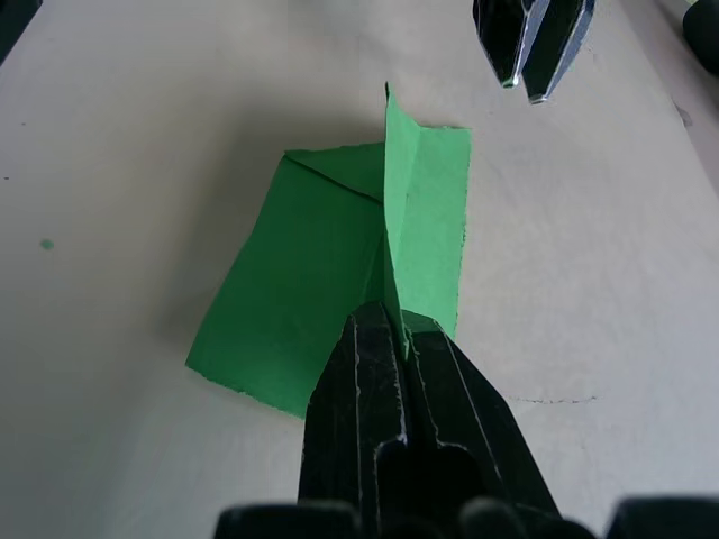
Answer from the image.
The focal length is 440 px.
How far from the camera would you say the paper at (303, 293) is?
Around 0.119 m

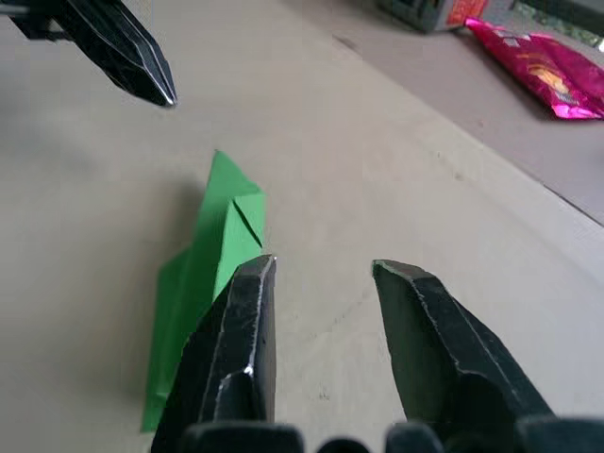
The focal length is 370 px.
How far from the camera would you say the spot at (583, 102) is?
Around 0.370 m

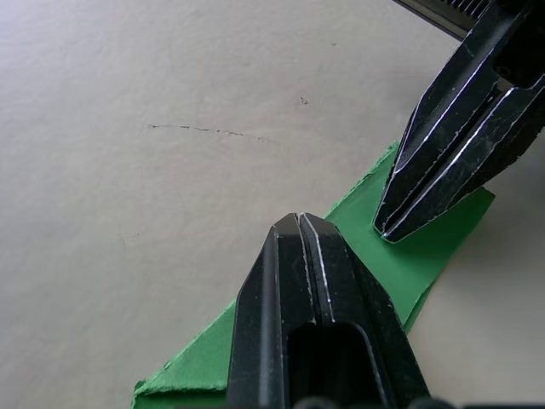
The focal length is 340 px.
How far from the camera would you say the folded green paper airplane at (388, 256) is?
Around 0.103 m

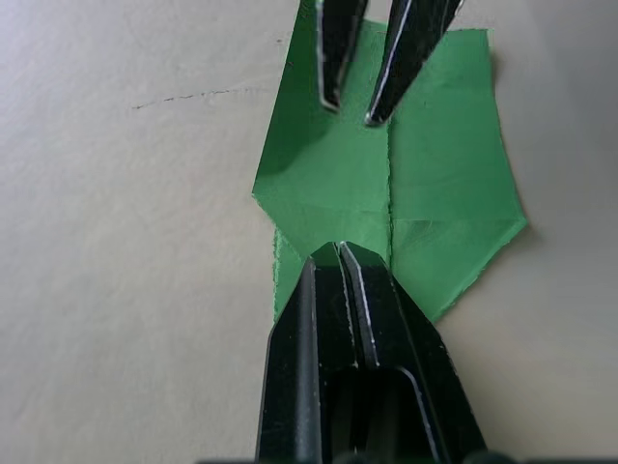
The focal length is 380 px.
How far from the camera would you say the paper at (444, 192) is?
Around 0.115 m

